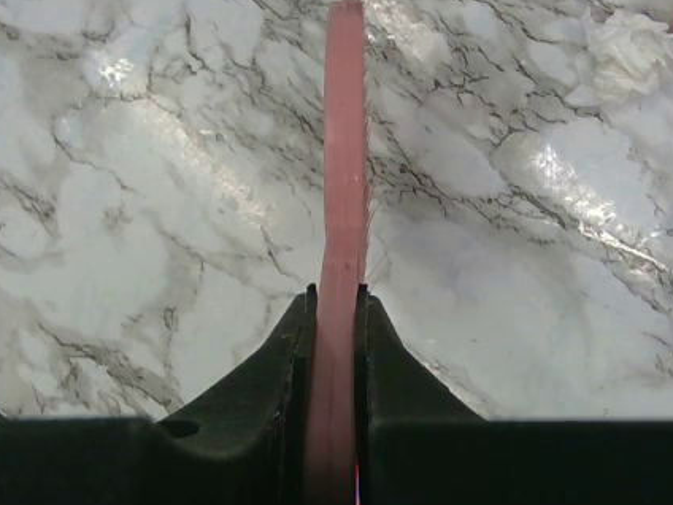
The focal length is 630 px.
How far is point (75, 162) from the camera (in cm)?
33.2
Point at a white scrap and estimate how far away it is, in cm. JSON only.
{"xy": [635, 50], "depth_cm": 25.8}
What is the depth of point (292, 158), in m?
0.314
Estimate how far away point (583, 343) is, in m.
0.307
